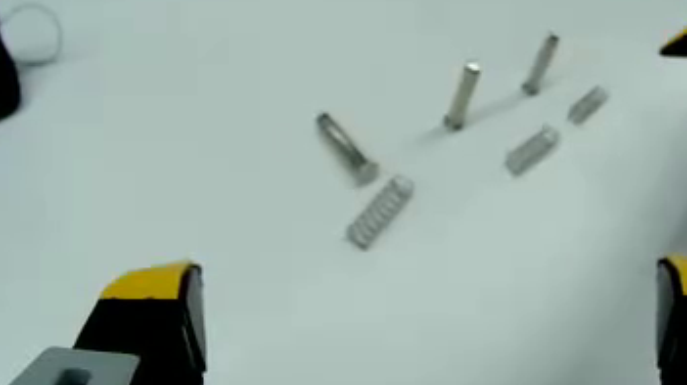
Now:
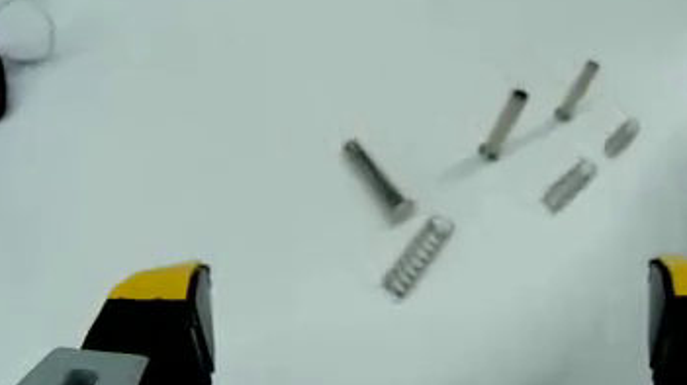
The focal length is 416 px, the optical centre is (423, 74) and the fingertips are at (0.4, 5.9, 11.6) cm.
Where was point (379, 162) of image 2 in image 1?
[347, 132]
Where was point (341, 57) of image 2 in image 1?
[318, 44]
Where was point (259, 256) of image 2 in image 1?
[241, 234]
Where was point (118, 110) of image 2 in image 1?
[118, 101]
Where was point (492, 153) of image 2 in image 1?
[456, 123]
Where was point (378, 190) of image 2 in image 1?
[345, 154]
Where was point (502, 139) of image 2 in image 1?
[463, 110]
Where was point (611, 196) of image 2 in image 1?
[578, 161]
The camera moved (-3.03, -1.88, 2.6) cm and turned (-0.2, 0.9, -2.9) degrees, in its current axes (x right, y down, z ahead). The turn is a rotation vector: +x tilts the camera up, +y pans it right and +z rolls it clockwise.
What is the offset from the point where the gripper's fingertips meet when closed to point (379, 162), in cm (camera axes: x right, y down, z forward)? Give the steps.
In image 1: (347, 132)
Lens distortion: small
Corrected for the turn = (347, 132) rotated by (0.2, -0.9, 2.9) degrees = (337, 127)
Disparity in x = 337 - 379 = -42 px
Pixels from centre = 337 - 423 = -86 px
Depth = (focal length * move right - pixels from centre * move ahead) / disparity = (416 * (-3.03) - (-86) * 2.6) / (-42) = (-1260.48 - (-223.6)) / (-42) = -1036.88 / (-42) = 24.7 cm
Right of the camera ≈ -2.7 cm
Down from the camera ≈ 5.4 cm
From the fingertips = (right, down, depth) - fingertips = (-2.7, 5.4, 24.7) - (0.4, 5.9, 11.6) = (-3.1, -0.5, 13.1) cm
Between the fingers? no
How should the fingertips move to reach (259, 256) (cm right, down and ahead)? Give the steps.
In image 1: (241, 234)
Lens distortion: too large to triangulate
Estimated depth ≈ 18.6 cm
Right of the camera ≈ -8.4 cm
Down from the camera ≈ 9.4 cm
From the fingertips = (right, down, depth) - fingertips = (-8.4, 9.4, 18.6) - (0.4, 5.9, 11.6) = (-8.8, 3.5, 7.0) cm
Between the fingers? no
